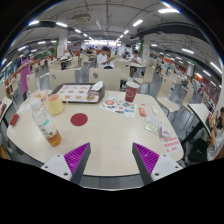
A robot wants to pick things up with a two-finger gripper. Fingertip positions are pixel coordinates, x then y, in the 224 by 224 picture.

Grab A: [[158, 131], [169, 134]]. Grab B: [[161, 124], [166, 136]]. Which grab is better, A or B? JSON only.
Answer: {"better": "A", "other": "finger_hits_object"}

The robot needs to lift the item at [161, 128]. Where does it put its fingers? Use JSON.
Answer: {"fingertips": [[158, 135], [170, 138]]}

